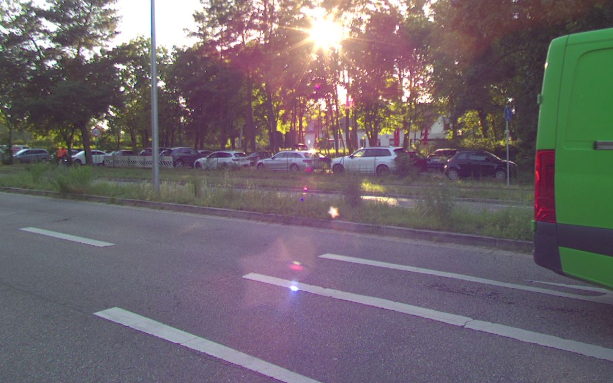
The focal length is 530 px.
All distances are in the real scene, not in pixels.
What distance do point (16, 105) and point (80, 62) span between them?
202 inches

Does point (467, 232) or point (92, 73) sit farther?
point (92, 73)

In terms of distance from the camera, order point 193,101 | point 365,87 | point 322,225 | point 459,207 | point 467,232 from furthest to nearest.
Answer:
point 193,101 > point 365,87 > point 322,225 > point 459,207 > point 467,232

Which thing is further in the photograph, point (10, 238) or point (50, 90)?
point (50, 90)

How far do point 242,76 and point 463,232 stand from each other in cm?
4110

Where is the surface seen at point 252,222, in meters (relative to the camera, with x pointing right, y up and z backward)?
(-1.05, -0.57, -10.47)

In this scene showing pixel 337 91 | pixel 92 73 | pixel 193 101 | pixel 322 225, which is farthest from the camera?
pixel 193 101

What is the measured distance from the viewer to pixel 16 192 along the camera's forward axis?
17.6 metres

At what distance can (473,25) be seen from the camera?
21.9 meters

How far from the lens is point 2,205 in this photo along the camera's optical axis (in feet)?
46.4

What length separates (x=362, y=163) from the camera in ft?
101

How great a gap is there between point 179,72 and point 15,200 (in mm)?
42225

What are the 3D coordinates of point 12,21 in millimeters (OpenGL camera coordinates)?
(-22133, 12402, -39189)

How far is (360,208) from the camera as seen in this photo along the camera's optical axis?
10194mm

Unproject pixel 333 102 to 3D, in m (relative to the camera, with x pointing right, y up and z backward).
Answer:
(2.42, 7.64, -46.88)

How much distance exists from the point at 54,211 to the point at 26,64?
3122cm

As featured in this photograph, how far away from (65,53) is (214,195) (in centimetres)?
3135

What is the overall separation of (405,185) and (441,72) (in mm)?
13581

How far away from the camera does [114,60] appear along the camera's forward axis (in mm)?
40671

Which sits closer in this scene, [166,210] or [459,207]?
[459,207]

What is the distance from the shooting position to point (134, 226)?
10.0 m

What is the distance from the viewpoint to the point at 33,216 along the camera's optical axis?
1178cm

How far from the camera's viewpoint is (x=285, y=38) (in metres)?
48.2
